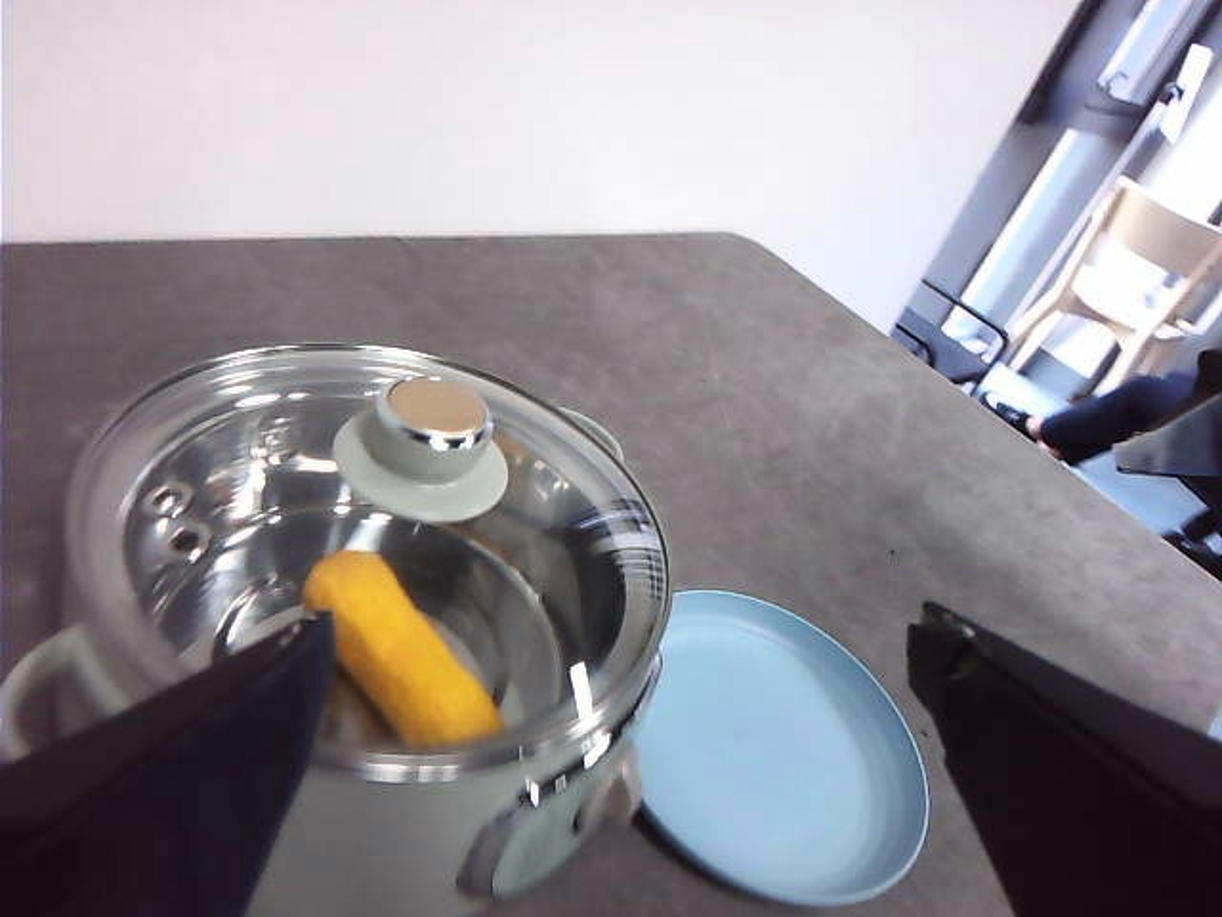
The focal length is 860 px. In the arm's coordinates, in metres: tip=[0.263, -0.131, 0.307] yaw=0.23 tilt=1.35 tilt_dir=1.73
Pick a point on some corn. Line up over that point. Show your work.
Corn: pixel (400, 650)
Spot straight below the gripper: below the picture
Offset right in the picture ≈ -0.040 m
Offset up in the picture ≈ 0.166 m
Picture right, in the arm's axes = (cos(yaw), sin(yaw)) = (cos(0.23), sin(0.23)) = (0.974, 0.228)
Picture up, in the arm's axes = (-sin(yaw), cos(yaw)) = (-0.228, 0.974)
Move = offset right * picture right + offset up * picture up = -0.040 * (0.974, 0.228) + 0.166 * (-0.228, 0.974) = (-0.077, 0.153) m
Goal = tip + move = (0.263, -0.131) + (-0.077, 0.153) = (0.186, 0.022) m
Distance to move = sqrt((-0.077)^2 + 0.153^2) = 0.171 m
Lined up before moving (within 0.02 m)? 0.171 >= 0.02, so no
